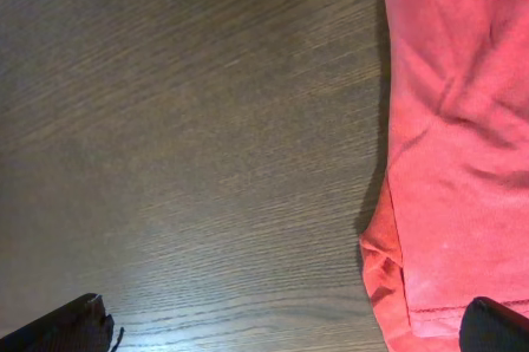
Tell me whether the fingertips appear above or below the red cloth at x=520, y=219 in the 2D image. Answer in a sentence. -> The fingertips appear below the red cloth at x=520, y=219 in the 2D image.
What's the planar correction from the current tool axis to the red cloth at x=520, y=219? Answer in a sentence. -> The in-plane displacement from the gripper axis to the red cloth at x=520, y=219 amounts to 12 centimeters to the right and 3 centimeters down.
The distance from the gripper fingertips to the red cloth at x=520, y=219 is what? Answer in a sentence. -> The straight-line distance between the gripper tips and the red cloth at x=520, y=219 is 15 centimeters.
